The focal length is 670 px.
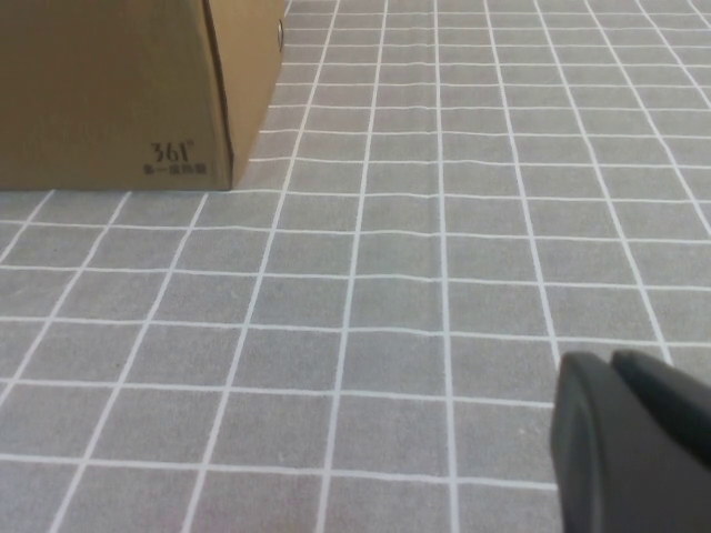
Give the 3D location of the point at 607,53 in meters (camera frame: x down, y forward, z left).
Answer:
(-0.186, 0.568, -0.220)

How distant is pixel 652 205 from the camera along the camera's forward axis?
0.393 metres

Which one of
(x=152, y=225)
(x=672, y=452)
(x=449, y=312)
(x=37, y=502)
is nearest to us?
(x=672, y=452)

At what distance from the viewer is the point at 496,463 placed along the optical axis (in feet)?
0.852

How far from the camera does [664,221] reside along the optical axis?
381 millimetres

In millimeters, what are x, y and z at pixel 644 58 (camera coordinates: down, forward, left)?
(-180, 561, -248)

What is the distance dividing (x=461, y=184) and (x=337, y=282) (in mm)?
120

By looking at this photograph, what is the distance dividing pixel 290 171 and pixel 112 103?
0.369ft

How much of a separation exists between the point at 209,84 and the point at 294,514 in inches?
9.28

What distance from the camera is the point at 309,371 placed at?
298 millimetres

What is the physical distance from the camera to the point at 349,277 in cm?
34.8

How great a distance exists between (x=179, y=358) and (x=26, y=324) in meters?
0.082

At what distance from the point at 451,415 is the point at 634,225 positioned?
17.8 cm

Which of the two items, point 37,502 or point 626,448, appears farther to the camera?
point 37,502

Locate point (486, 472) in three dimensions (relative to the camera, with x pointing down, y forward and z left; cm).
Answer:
(7.6, 25.7, -5.3)

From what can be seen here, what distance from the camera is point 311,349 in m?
0.309

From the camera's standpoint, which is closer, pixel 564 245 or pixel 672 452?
pixel 672 452

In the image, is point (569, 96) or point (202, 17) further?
point (569, 96)

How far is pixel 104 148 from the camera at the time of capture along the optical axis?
400mm

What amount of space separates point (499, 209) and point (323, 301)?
0.129m

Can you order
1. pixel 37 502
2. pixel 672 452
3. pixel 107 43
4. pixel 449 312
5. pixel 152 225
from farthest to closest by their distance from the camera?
1. pixel 152 225
2. pixel 107 43
3. pixel 449 312
4. pixel 37 502
5. pixel 672 452

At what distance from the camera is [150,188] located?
0.417 m

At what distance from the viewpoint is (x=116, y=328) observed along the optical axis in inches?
12.70
